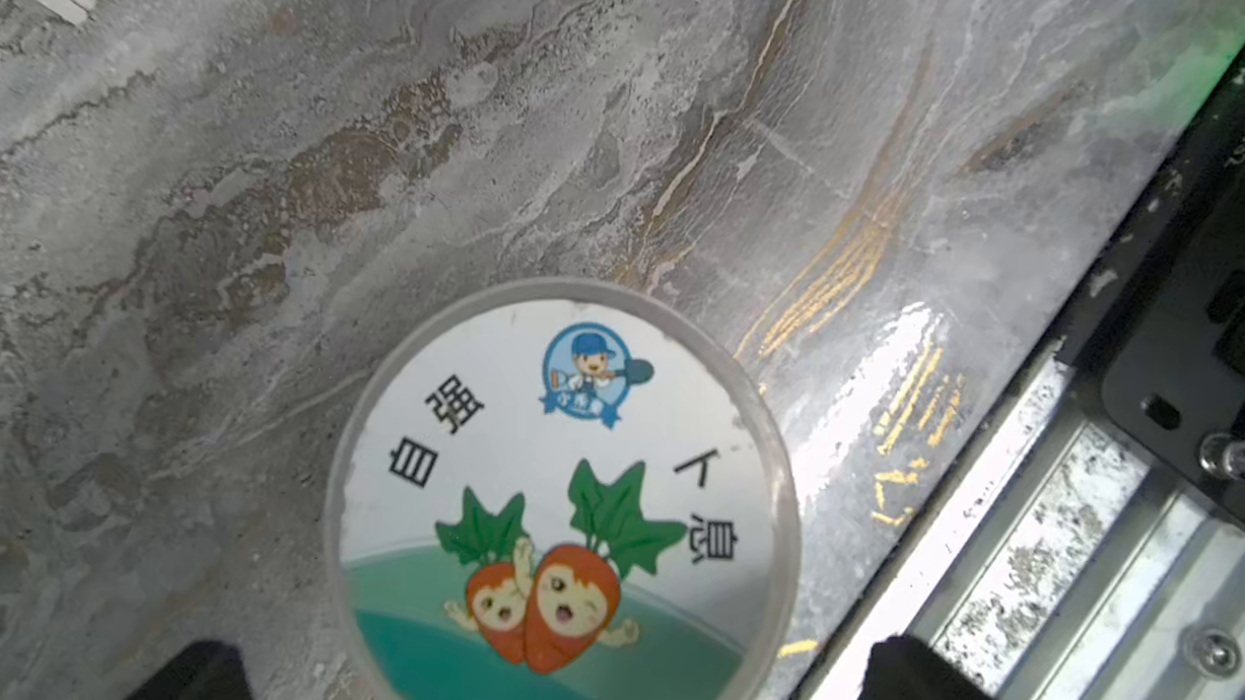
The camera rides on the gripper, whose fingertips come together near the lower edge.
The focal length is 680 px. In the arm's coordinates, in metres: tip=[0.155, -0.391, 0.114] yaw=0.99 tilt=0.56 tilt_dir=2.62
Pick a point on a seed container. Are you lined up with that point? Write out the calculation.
Seed container: at (560, 538)
Spot straight below the gripper: (560, 626)
Offset right in the picture ≈ 0.000 m
Offset up in the picture ≈ 0.014 m
Picture right, in the arm's axes = (cos(yaw), sin(yaw)) = (cos(0.99), sin(0.99)) = (0.549, 0.836)
Picture up, in the arm's axes = (-sin(yaw), cos(yaw)) = (-0.836, 0.549)
Move = offset right × picture right + offset up × picture up = 0.000 × (0.549, 0.836) + 0.014 × (-0.836, 0.549) = (-0.012, 0.008) m
Goal = tip + move = (0.155, -0.391) + (-0.012, 0.008) = (0.143, -0.383) m
Distance to move = √((-0.012)² + 0.008²) = 0.014 m
Lined up (within 0.02 m)? 0.014 < 0.02, so yes
